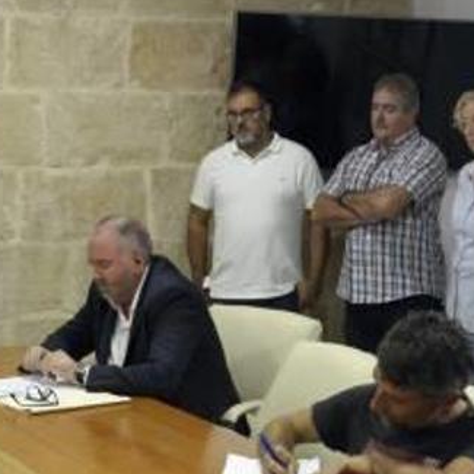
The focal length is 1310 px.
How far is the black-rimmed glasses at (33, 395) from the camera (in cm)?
339.3
